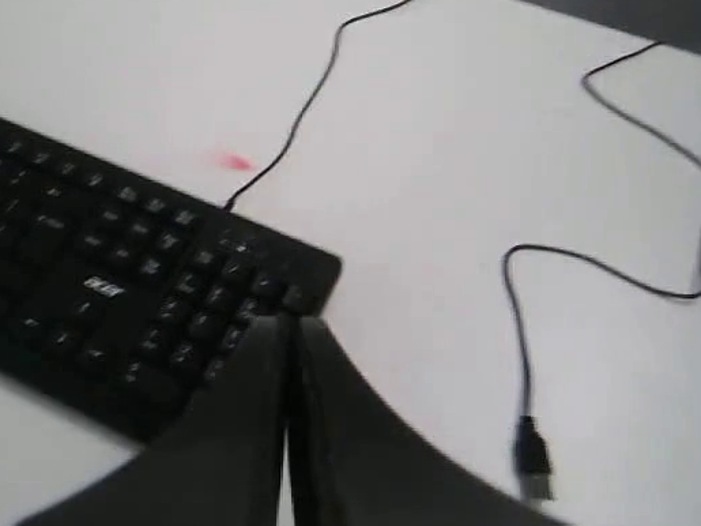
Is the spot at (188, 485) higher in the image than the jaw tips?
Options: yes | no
no
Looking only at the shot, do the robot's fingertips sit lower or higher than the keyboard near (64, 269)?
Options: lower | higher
lower
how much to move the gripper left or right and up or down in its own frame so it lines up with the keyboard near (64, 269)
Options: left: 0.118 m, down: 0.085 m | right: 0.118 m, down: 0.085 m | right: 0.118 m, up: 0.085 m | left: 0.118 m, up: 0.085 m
left: 0.118 m, down: 0.085 m
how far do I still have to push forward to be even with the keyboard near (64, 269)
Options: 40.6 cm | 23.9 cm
23.9 cm
